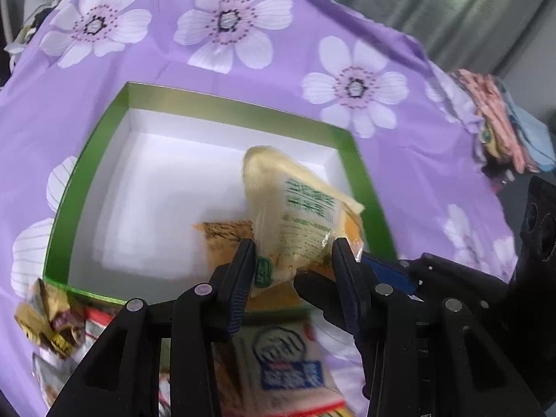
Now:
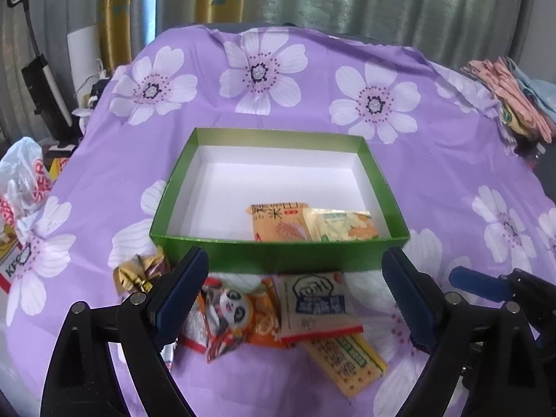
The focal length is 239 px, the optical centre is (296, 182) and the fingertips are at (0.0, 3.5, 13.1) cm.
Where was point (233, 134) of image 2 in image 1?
[177, 98]
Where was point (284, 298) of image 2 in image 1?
[243, 364]
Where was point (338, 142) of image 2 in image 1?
[316, 131]
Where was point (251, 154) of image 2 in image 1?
[199, 127]
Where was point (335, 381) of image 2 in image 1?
out of view
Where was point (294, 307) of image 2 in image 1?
[258, 379]
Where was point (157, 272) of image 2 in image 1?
[67, 323]
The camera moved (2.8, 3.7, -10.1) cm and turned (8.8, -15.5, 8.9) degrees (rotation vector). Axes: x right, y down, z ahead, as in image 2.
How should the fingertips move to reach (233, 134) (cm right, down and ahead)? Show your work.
In image 1: (177, 98)
Lens distortion: too large to triangulate
Depth by eye: about 34.7 cm
Right of the camera: about -9.5 cm
Down from the camera: about -7.2 cm
Offset = (right, down, depth) - fingertips = (-9.5, -7.2, 34.7) - (0.0, 3.5, 13.1) = (-9.5, -10.7, 21.6) cm
Between the fingers? no
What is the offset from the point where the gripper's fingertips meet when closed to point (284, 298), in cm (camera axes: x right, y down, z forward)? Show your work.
In image 1: (243, 364)
Lens distortion: too large to triangulate
Depth by eye: about 21.2 cm
Right of the camera: about -1.1 cm
Down from the camera: about 11.2 cm
Offset = (right, down, depth) - fingertips = (-1.1, 11.2, 21.2) - (0.0, 3.5, 13.1) = (-1.1, 7.7, 8.1) cm
Between the fingers? no
